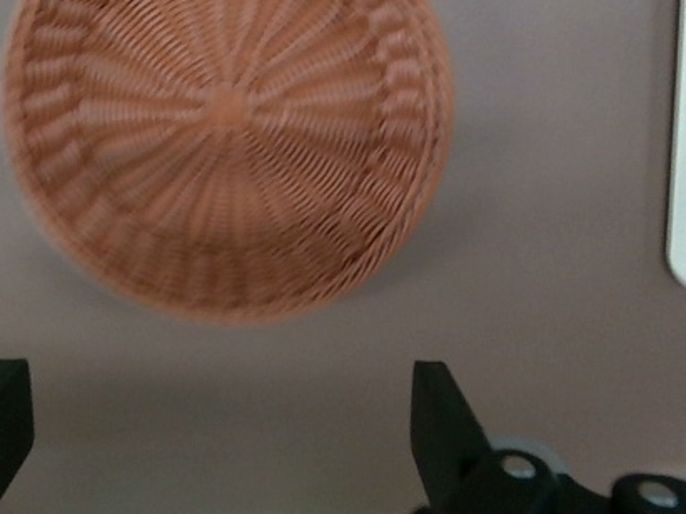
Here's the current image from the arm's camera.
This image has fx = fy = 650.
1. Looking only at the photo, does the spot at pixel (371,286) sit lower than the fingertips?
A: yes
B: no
B
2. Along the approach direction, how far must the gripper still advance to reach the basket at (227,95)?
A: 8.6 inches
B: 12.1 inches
B
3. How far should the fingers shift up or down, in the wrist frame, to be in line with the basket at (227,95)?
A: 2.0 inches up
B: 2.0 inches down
A
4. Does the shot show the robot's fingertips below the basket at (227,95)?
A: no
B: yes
B
